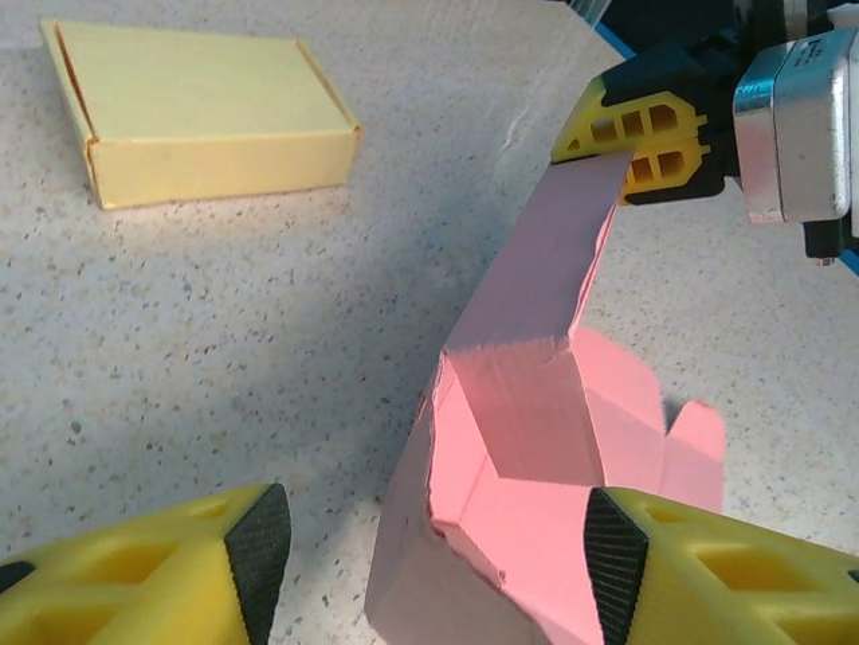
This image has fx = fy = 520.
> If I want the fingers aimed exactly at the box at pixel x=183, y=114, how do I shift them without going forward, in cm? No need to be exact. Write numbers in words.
Left by fourteen centimetres; up by five centimetres.
